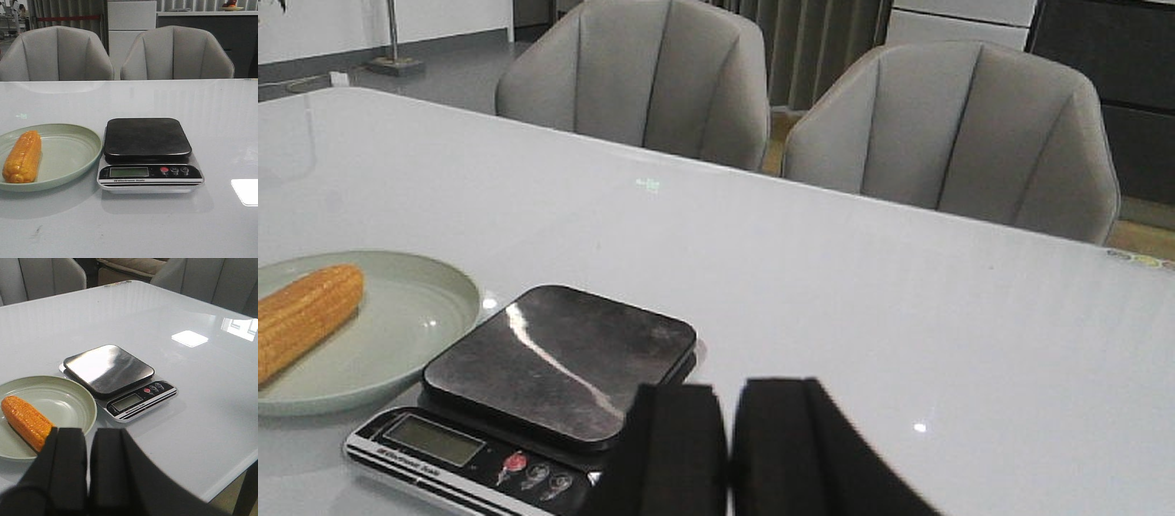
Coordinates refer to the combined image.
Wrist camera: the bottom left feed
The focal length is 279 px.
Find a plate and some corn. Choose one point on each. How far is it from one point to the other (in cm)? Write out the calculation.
Plate: pixel (72, 401), depth ≈ 49.1 cm
Corn: pixel (27, 422), depth ≈ 40.0 cm
Offset across the image ≈ 6.3 cm
Depth offset = 49.1 - 40.0 = 9.1 cm
Straight-line distance = √(offset across the image² + depth offset²) = √(6.3² + 9.1²) = 11.1 cm
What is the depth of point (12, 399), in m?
0.440
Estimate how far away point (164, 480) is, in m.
0.076
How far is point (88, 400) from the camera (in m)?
0.471
